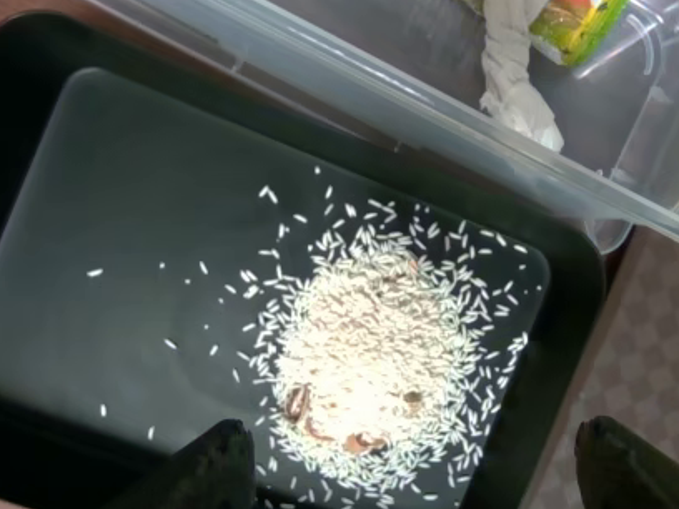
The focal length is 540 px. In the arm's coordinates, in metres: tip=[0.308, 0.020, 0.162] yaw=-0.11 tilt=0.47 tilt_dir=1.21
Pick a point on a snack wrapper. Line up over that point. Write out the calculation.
Snack wrapper: pixel (576, 20)
Spot straight below the gripper: (365, 325)
Error right in the picture ≈ 0.097 m
Error up in the picture ≈ 0.148 m
Picture right, in the arm's axes = (cos(yaw), sin(yaw)) = (cos(-0.11), sin(-0.11)) = (0.994, -0.110)
Picture up, in the arm's axes = (-sin(yaw), cos(yaw)) = (0.110, 0.994)
Move = error right × picture right + error up × picture up = 0.097 × (0.994, -0.110) + 0.148 × (0.110, 0.994) = (0.113, 0.136) m
Target = tip + move = (0.308, 0.020) + (0.113, 0.136) = (0.421, 0.156) m
Distance to move = √(0.113² + 0.136²) = 0.177 m
Lined up already (within 0.02 m)? 0.177 ≥ 0.02, so no
